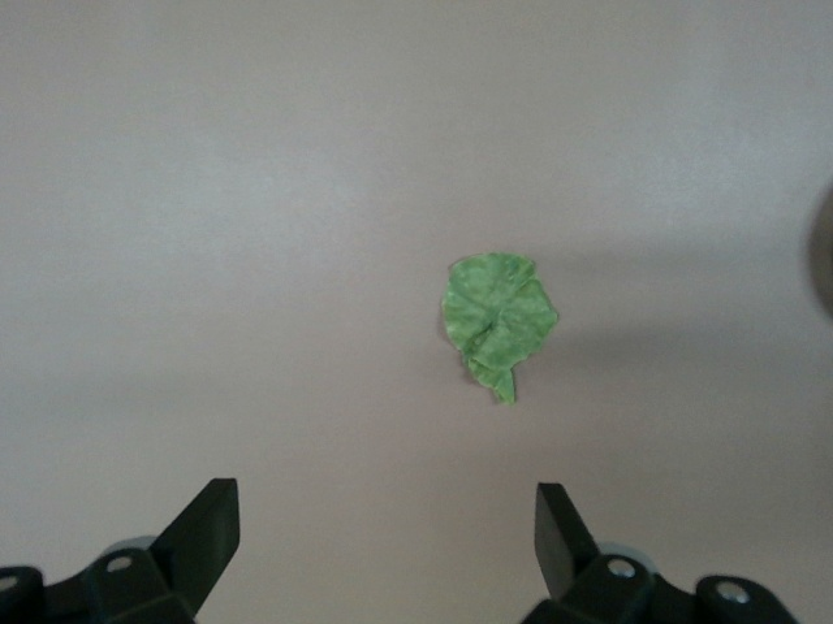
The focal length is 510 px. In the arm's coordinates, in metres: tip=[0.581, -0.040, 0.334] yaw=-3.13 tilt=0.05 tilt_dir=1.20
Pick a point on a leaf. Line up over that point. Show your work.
Leaf: pixel (499, 315)
Spot straight below the gripper: (416, 334)
Error right in the image: about 0.080 m
Error up in the image: about 0.019 m
Image right, in the arm's axes = (cos(yaw), sin(yaw)) = (cos(-3.13), sin(-3.13)) = (-1.000, -0.012)
Image up, in the arm's axes = (-sin(yaw), cos(yaw)) = (0.012, -1.000)
Move = error right * image right + error up * image up = 0.080 * (-1.000, -0.012) + 0.019 * (0.012, -1.000) = (-0.080, -0.020) m
New position = tip + move = (0.581, -0.040) + (-0.080, -0.020) = (0.501, -0.060) m
Distance to move = sqrt((-0.080)^2 + (-0.020)^2) = 0.082 m
Already lined up (within 0.02 m)? 0.082 >= 0.02, so no
